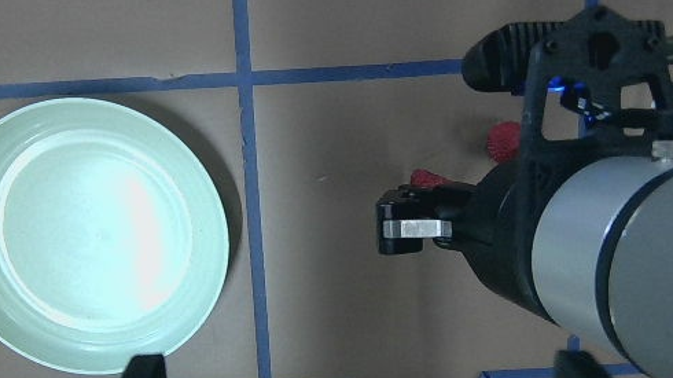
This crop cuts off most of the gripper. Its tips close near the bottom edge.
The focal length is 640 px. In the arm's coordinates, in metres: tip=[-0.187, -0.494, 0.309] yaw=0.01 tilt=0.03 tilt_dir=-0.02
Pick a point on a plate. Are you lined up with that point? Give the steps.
Plate: pixel (85, 227)
Going straight down, the gripper lands at: (324, 179)
Error right in the image ≈ -0.173 m
Error up in the image ≈ -0.031 m
Image right, in the arm's axes = (cos(yaw), sin(yaw)) = (cos(0.01), sin(0.01)) = (1.000, 0.010)
Image up, in the arm's axes = (-sin(yaw), cos(yaw)) = (-0.010, 1.000)
Move = error right × image right + error up × image up = -0.173 × (1.000, 0.010) + (-0.031) × (-0.010, 1.000) = (-0.173, -0.033) m
Target = tip + move = (-0.187, -0.494) + (-0.173, -0.033) = (-0.360, -0.527) m
Distance to move = √((-0.173)² + (-0.033)²) = 0.176 m
Lined up (within 0.02 m)? 0.176 ≥ 0.02, so no
